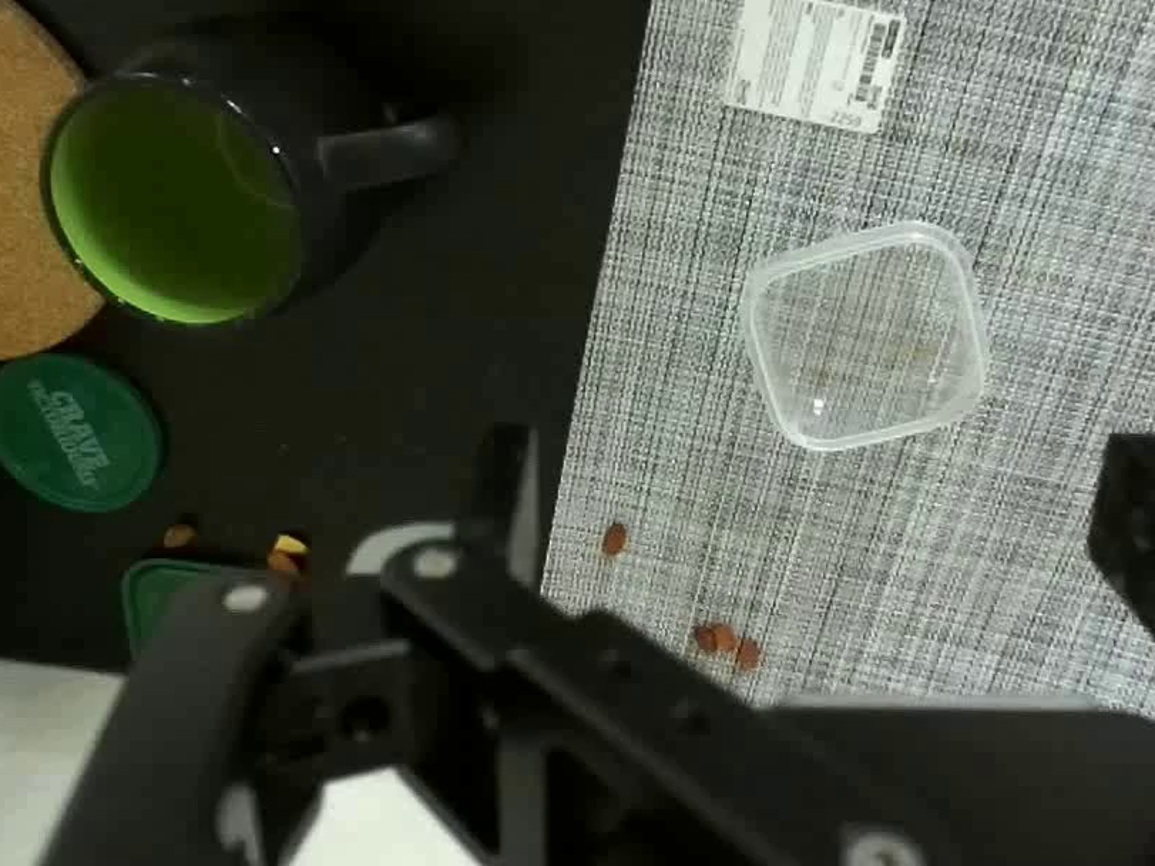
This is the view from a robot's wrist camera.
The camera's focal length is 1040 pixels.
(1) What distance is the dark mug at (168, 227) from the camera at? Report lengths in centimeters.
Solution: 36 cm
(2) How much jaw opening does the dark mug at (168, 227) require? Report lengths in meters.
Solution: 0.12 m
